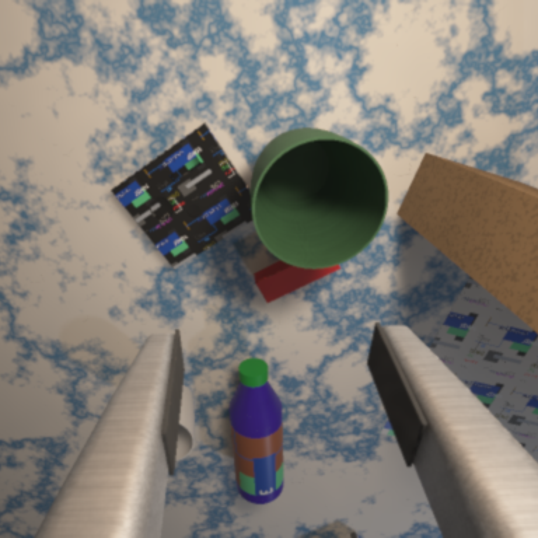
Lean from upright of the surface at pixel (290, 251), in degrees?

1

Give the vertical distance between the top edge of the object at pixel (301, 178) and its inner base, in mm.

111

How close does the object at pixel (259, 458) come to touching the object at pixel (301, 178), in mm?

155

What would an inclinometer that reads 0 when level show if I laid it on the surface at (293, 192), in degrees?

0

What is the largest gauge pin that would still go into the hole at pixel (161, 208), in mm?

21

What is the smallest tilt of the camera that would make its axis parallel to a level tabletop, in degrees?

64

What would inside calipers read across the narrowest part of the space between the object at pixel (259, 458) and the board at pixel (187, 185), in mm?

119

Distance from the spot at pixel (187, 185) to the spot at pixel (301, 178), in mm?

100

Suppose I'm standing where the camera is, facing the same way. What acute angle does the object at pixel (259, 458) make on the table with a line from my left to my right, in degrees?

88

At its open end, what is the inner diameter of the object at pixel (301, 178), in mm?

82

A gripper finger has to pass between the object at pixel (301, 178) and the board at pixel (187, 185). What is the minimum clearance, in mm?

11

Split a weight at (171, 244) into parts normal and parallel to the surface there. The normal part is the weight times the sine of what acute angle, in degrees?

90

